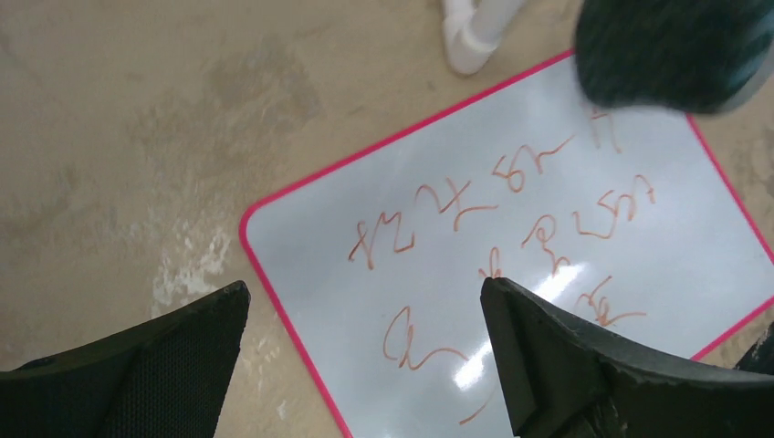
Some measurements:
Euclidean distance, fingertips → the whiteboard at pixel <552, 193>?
250 mm.
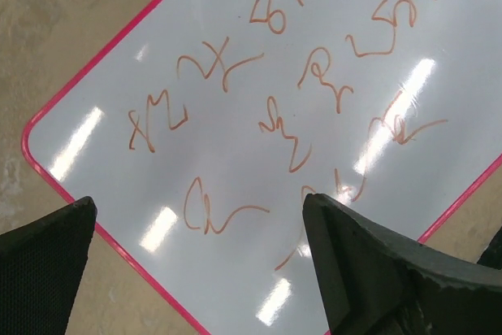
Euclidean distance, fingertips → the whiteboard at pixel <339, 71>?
191 mm.
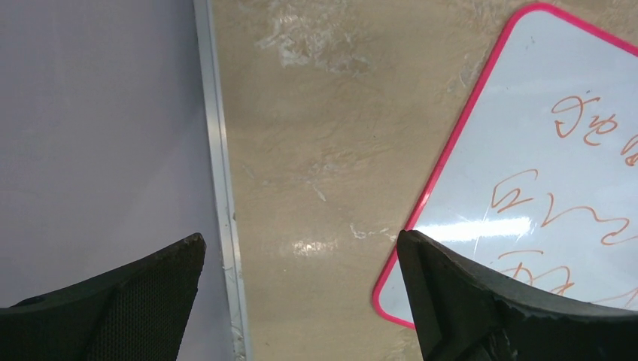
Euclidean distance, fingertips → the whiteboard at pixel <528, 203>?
235 mm.
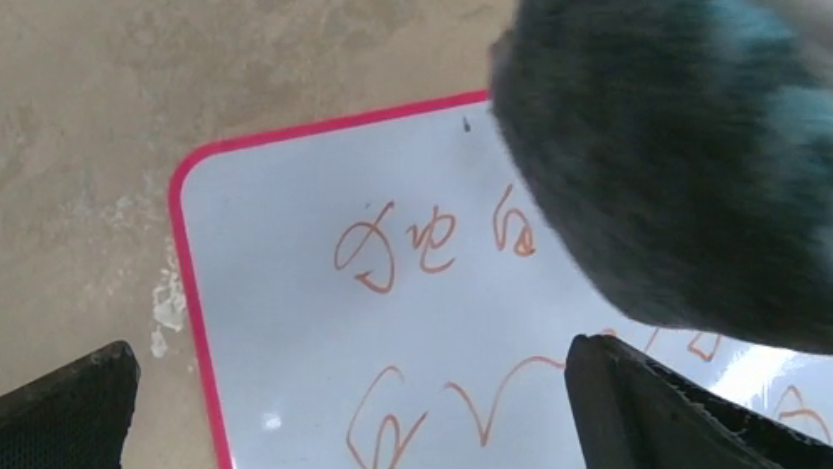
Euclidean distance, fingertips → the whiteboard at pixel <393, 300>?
182 mm.
